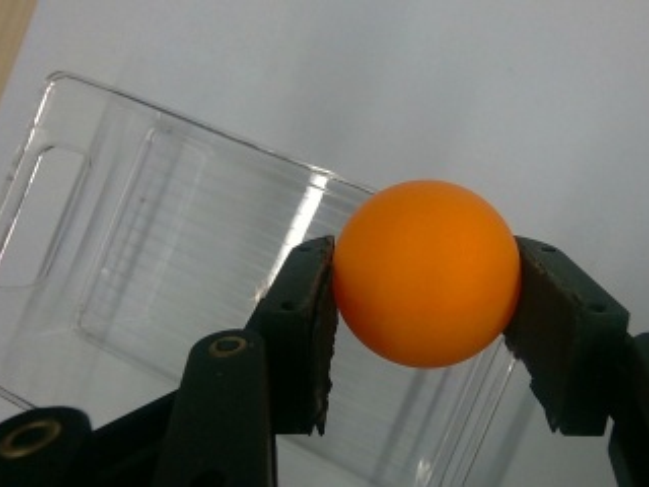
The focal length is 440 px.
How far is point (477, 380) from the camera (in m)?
0.26
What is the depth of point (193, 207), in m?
0.29
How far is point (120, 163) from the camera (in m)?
0.30
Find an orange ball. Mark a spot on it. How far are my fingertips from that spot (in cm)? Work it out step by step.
Where the fingertips would meet: at (420, 273), depth ≈ 11.4 cm
Orange ball: at (426, 260), depth ≈ 7.4 cm
Forward = object depth - fingertip depth = 7.4 - 11.4 = -4.0 cm
Right of the fingertips ≈ -0.2 cm
Down from the fingertips ≈ -0.5 cm
Straight-line distance = √(forward² + right² + down²) = √((-4.0)² + (-0.2)² + (-0.5)²) = 4.0 cm
